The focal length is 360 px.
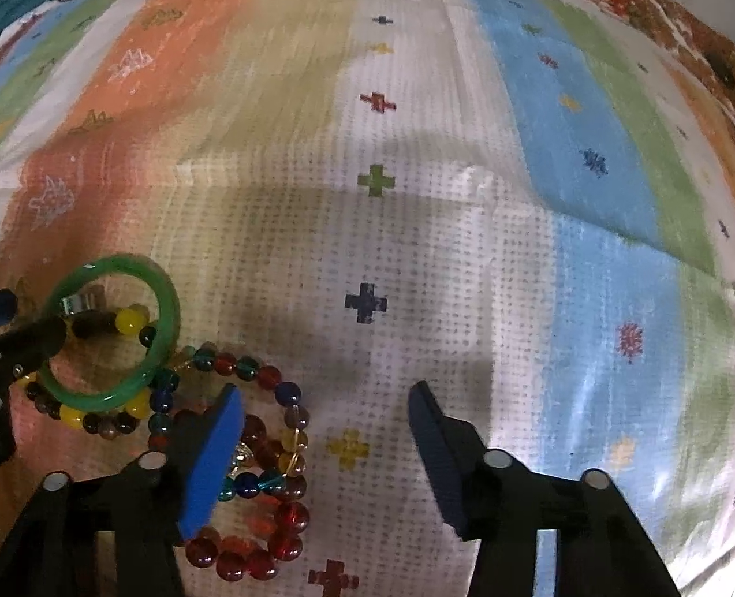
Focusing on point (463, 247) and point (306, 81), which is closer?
point (463, 247)

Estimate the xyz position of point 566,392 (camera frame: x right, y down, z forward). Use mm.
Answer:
(90, 41, 138)

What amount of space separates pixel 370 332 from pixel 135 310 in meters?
0.102

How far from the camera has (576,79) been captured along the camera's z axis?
0.217 m

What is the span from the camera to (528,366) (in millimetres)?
139

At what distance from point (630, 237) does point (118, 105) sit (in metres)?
0.333

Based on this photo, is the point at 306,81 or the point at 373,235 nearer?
the point at 373,235

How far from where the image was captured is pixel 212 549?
0.343ft

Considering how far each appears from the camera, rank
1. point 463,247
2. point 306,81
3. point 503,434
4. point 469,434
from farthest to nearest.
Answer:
point 306,81, point 463,247, point 503,434, point 469,434

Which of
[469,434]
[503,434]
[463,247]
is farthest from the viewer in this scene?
[463,247]

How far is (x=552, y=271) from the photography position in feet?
0.492

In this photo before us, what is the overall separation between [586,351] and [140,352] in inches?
7.93

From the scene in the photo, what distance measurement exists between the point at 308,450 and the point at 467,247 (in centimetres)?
10.6

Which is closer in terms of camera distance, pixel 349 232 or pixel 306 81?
pixel 349 232

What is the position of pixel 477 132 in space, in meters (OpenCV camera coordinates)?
(0.063, -0.091, 0.176)

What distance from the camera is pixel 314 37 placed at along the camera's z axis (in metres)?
0.195

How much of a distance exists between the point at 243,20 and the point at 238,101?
0.111 metres

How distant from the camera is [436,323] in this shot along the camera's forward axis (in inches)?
5.52

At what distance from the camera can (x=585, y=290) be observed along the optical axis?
0.495ft

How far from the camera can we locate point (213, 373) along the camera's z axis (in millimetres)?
130

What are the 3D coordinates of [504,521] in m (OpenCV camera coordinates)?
(0.029, 0.044, 0.057)

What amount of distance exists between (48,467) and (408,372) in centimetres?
17.6

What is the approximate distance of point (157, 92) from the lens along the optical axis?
0.563 ft
